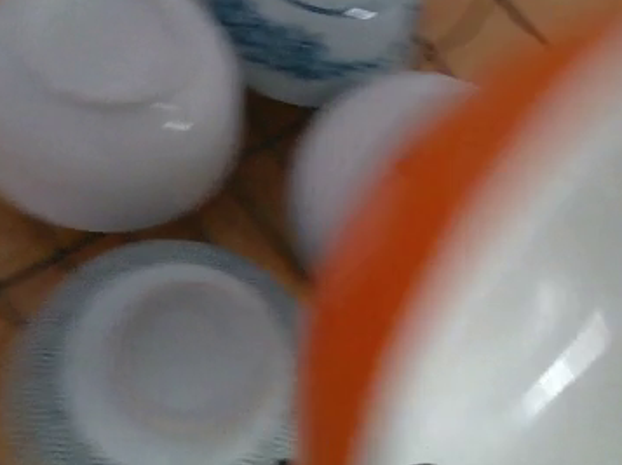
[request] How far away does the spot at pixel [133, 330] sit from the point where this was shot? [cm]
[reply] It's roughly 21.0 centimetres from the lens.
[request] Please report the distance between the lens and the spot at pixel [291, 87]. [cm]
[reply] Maybe 30.9 centimetres.
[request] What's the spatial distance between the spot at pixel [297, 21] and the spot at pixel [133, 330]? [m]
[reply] About 0.151 metres.
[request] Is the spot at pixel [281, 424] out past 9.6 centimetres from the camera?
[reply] Yes.
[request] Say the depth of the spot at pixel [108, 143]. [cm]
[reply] It's about 24.5 centimetres away.
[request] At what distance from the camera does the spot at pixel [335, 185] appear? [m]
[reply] 0.269 metres from the camera.
